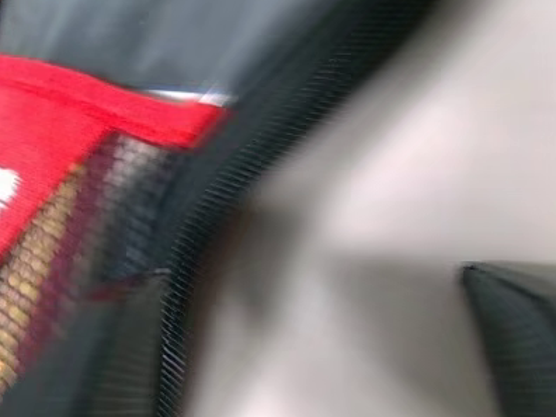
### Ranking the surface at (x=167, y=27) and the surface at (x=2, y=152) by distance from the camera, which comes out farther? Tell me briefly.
The farther one is the surface at (x=2, y=152).

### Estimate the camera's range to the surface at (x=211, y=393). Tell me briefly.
Estimated at 13.9 centimetres.

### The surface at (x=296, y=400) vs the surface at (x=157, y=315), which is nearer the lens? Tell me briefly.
The nearer one is the surface at (x=157, y=315).

